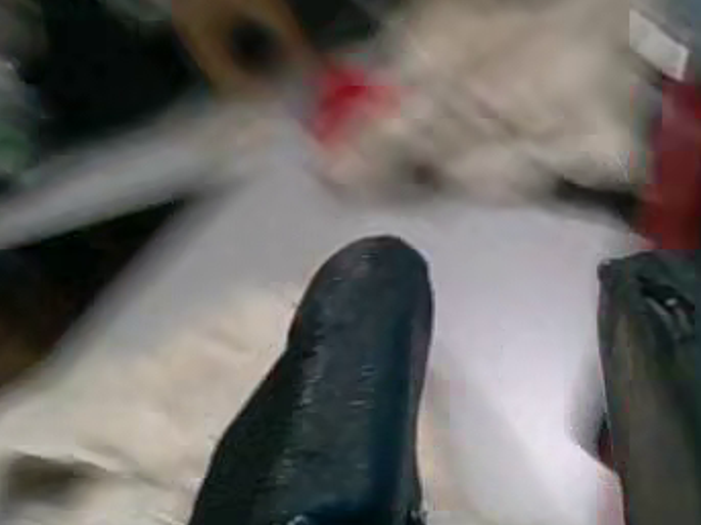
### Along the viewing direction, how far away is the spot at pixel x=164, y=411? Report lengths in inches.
20.0in

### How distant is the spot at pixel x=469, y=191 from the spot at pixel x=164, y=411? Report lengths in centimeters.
33.9cm

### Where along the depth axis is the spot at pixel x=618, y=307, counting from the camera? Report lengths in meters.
0.086m

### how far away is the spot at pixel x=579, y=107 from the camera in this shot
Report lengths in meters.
0.704m

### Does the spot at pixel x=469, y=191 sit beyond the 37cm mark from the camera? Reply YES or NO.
YES

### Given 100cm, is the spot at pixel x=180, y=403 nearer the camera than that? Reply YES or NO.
YES

